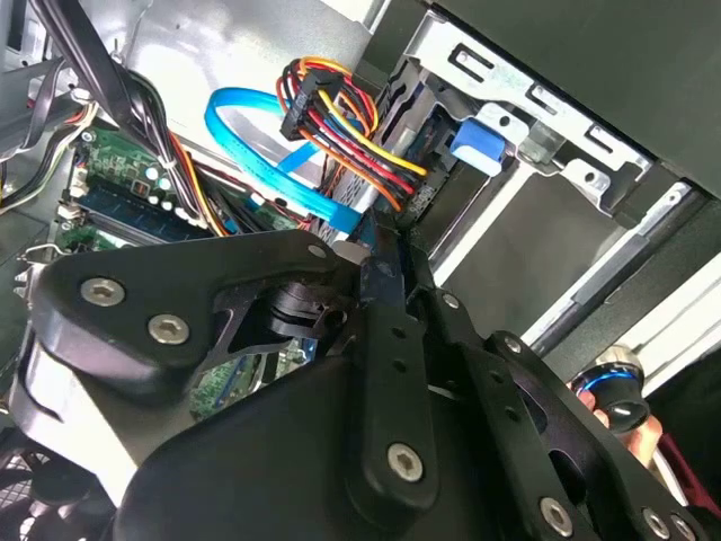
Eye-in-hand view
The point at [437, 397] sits 90 mm from the camera.
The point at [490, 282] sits 247 mm from the camera.
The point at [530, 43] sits 109 mm from the camera.
